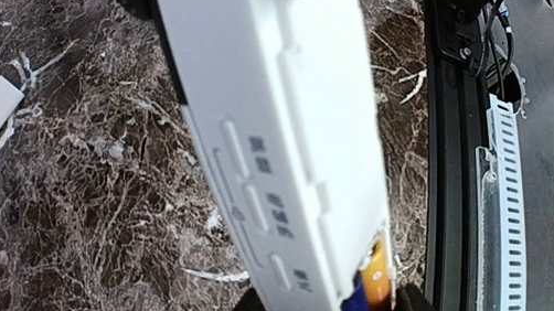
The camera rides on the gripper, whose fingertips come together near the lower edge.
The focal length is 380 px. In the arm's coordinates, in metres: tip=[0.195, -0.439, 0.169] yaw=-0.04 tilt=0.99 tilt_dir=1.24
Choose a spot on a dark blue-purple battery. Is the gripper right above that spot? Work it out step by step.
Dark blue-purple battery: at (355, 309)
Where the gripper would land: (331, 302)
Offset right in the image: about -0.006 m (measured parallel to the ground, though from here the point appears right of the landing spot)
Offset up in the image: about -0.001 m
Image right, in the arm's axes = (cos(yaw), sin(yaw)) = (cos(-0.04), sin(-0.04)) = (0.999, -0.040)
Image up, in the arm's axes = (-sin(yaw), cos(yaw)) = (0.040, 0.999)
Move = offset right * image right + offset up * image up = -0.006 * (0.999, -0.040) + (-0.001) * (0.040, 0.999) = (-0.006, -0.001) m
Goal = tip + move = (0.195, -0.439) + (-0.006, -0.001) = (0.189, -0.440) m
Length of the move = sqrt((-0.006)^2 + (-0.001)^2) = 0.006 m
Lined up (within 0.02 m)? 0.006 < 0.02, so yes
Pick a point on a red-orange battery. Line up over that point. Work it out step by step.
Red-orange battery: at (374, 276)
Where the gripper would land: (331, 302)
Offset right in the image: about 0.001 m
Offset up in the image: about 0.006 m
Image right, in the arm's axes = (cos(yaw), sin(yaw)) = (cos(-0.04), sin(-0.04)) = (0.999, -0.040)
Image up, in the arm's axes = (-sin(yaw), cos(yaw)) = (0.040, 0.999)
Move = offset right * image right + offset up * image up = 0.001 * (0.999, -0.040) + 0.006 * (0.040, 0.999) = (0.001, 0.006) m
Goal = tip + move = (0.195, -0.439) + (0.001, 0.006) = (0.196, -0.433) m
Length of the move = sqrt(0.001^2 + 0.006^2) = 0.006 m
Lined up already (within 0.02 m)? 0.006 < 0.02, so yes
